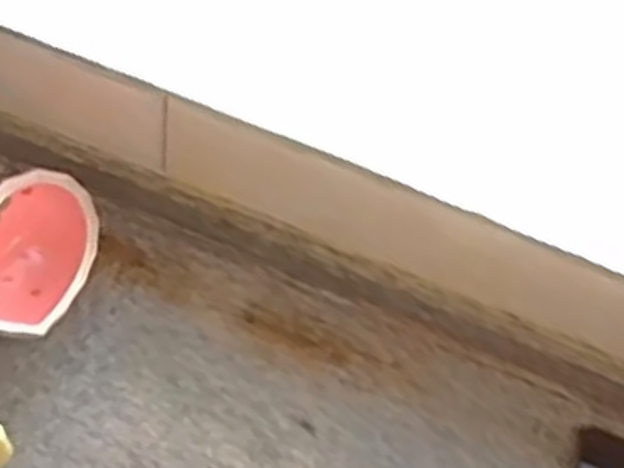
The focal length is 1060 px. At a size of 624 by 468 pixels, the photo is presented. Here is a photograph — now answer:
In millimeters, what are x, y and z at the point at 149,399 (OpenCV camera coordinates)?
(-120, 123, 774)

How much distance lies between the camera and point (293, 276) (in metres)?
0.85

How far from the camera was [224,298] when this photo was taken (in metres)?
0.82

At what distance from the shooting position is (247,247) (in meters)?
0.84

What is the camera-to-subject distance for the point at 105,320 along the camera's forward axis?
2.622 feet

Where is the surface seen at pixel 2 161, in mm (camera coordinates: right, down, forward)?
(-260, -61, 872)

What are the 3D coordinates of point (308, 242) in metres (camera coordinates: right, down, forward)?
(-0.003, 0.006, 0.810)

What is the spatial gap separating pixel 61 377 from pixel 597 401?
1.303 feet

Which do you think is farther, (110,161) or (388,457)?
(110,161)

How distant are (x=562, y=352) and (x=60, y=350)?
0.37m

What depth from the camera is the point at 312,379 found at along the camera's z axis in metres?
0.80

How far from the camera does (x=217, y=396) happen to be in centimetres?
78.0

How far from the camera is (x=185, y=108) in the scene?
762 mm

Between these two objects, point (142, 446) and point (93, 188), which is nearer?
point (142, 446)

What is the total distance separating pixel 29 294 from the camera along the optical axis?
805 millimetres

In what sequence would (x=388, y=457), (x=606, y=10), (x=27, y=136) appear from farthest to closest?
(x=27, y=136)
(x=388, y=457)
(x=606, y=10)

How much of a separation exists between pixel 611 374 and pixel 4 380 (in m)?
0.44

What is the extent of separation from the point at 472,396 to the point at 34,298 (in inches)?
13.37

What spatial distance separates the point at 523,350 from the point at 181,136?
0.983 ft

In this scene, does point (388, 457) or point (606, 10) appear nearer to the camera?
point (606, 10)

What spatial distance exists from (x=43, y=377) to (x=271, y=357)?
17.1 cm

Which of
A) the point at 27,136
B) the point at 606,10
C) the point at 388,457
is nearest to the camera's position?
the point at 606,10

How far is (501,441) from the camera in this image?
30.52 inches
